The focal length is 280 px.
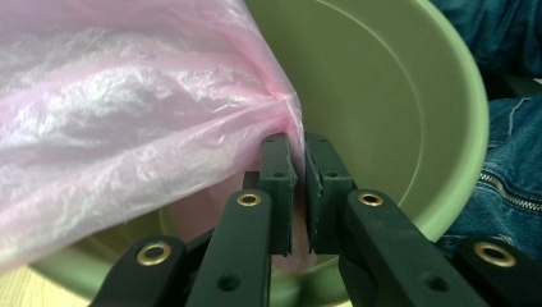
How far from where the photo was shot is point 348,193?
0.076 m

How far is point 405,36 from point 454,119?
0.213 feet

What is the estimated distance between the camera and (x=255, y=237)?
0.061m

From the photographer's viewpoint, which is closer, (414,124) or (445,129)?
(445,129)

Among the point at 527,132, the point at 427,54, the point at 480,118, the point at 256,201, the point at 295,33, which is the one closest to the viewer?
the point at 256,201

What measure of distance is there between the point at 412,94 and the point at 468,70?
1.32 inches

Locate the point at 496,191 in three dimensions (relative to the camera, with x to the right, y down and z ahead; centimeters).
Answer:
(19.2, 3.2, 23.4)

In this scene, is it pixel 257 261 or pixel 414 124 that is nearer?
pixel 257 261

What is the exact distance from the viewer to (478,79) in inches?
4.91

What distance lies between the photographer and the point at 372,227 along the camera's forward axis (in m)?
0.063

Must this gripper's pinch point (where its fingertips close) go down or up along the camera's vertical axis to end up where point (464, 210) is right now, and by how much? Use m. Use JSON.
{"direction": "down", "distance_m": 0.041}

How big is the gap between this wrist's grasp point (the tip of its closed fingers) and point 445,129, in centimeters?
7.6

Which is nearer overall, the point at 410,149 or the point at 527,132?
the point at 410,149

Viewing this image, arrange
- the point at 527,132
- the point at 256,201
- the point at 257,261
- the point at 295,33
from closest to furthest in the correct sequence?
the point at 257,261 → the point at 256,201 → the point at 295,33 → the point at 527,132

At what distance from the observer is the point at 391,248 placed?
0.056 m

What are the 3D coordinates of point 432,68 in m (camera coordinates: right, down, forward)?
(0.086, -0.045, 0.147)

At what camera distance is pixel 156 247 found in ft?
0.200

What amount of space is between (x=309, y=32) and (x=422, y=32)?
0.082 m

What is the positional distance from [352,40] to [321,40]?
2.5cm

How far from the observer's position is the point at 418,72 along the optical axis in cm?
15.6

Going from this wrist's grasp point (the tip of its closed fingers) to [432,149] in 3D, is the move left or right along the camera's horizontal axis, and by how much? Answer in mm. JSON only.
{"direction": "right", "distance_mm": 69}

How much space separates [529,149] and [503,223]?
0.238 feet

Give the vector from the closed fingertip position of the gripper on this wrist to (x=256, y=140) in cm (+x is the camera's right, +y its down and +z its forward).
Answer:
(-1.6, -1.4, 1.1)

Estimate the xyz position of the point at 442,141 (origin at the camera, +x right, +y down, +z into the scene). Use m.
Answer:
(0.080, -0.006, 0.129)

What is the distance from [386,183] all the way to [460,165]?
0.057 m

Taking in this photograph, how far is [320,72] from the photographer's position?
21.8cm

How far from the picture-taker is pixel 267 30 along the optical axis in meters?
0.219
